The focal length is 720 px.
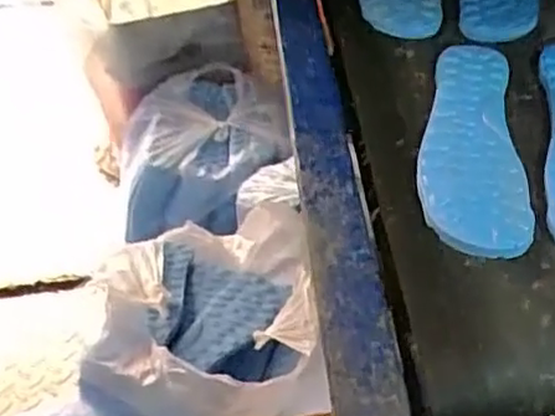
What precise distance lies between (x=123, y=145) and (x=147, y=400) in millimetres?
785

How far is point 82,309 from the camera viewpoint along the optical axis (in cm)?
139.3

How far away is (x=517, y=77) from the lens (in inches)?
25.03

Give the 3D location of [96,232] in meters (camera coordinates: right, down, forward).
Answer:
(-0.350, 0.055, 1.646)

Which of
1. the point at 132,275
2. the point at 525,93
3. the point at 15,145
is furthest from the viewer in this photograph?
the point at 15,145

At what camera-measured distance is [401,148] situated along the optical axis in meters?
0.55

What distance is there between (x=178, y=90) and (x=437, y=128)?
0.93m

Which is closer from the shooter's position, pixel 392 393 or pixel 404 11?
pixel 392 393

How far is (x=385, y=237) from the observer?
520 millimetres

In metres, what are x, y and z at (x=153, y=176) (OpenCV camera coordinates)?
(-0.195, -0.050, 1.332)

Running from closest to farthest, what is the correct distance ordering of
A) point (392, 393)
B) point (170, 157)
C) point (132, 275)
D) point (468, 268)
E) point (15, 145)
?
point (392, 393)
point (468, 268)
point (132, 275)
point (170, 157)
point (15, 145)

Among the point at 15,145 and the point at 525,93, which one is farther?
the point at 15,145

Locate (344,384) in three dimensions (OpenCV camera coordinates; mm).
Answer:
(38, 101, 415)

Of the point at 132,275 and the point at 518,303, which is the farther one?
the point at 132,275

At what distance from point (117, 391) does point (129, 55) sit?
0.75 m

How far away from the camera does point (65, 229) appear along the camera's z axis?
1693mm

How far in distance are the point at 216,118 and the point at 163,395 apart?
0.71 metres

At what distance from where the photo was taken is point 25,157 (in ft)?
5.63

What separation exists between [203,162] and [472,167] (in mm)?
820

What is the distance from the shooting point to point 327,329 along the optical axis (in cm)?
44.7

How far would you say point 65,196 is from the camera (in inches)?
66.07

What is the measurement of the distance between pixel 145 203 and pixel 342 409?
101.6cm

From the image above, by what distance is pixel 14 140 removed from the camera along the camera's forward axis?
1745 millimetres
